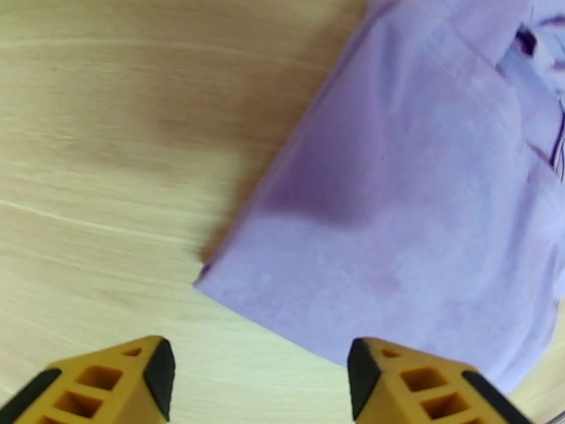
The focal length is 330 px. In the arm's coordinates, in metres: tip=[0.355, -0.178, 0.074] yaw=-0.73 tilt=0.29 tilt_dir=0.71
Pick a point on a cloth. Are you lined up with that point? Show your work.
Cloth: pixel (405, 221)
Going straight down, the gripper lands at: (256, 271)
Error right in the picture ≈ 0.073 m
Error up in the picture ≈ 0.022 m
Picture right, in the arm's axes = (cos(yaw), sin(yaw)) = (cos(-0.73), sin(-0.73)) = (0.745, -0.667)
Picture up, in the arm's axes = (-sin(yaw), cos(yaw)) = (0.667, 0.745)
Move = error right × picture right + error up × picture up = 0.073 × (0.745, -0.667) + 0.022 × (0.667, 0.745) = (0.069, -0.032) m
New position = tip + move = (0.355, -0.178) + (0.069, -0.032) = (0.424, -0.210) m
Length of the move = √(0.069² + (-0.032)²) = 0.076 m
Lined up (within 0.02 m)? 0.076 ≥ 0.02, so no
